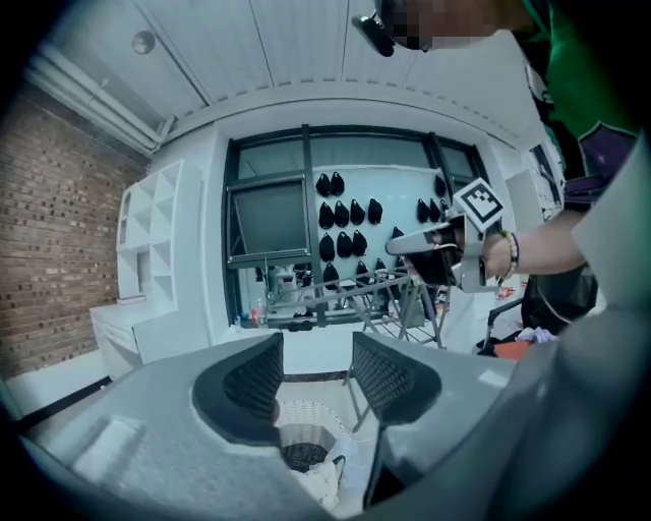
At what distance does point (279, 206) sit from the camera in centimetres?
161.4

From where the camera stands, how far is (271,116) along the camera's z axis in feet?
4.279

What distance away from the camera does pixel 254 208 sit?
162.1 centimetres

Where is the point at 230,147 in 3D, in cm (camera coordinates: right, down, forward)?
(-110.8, -134.6, 148.7)

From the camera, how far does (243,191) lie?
153.9 centimetres

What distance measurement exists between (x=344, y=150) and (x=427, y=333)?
2137 millimetres

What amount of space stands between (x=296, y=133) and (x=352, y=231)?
1.391 metres

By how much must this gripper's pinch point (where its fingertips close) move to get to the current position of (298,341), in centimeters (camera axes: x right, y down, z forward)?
(-20.1, 66.9, 110.4)

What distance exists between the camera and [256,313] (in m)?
1.351

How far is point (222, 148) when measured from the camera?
4.481 feet

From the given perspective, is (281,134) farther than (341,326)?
Yes

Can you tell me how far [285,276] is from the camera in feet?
5.325

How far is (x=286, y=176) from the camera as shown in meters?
1.455

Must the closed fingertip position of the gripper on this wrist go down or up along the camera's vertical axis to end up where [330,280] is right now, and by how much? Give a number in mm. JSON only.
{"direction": "down", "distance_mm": 166}

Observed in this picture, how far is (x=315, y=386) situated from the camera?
3.367ft

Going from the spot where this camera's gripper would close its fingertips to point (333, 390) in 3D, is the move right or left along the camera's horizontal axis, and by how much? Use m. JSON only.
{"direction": "right", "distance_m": 0.085}

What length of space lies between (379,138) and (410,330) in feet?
7.374

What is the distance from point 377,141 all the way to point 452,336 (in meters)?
2.340

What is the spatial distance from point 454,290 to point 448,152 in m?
2.103

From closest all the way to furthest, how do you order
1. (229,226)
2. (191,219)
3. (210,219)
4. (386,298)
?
(191,219), (210,219), (229,226), (386,298)

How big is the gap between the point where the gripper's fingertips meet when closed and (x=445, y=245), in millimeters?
215

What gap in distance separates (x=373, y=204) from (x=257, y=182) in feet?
3.959

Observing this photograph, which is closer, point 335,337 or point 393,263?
point 335,337

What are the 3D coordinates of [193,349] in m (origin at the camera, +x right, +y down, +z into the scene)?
(-0.961, 0.700, 0.861)

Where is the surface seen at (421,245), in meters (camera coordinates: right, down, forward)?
(0.154, -0.017, 0.212)

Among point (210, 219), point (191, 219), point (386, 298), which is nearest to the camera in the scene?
point (191, 219)
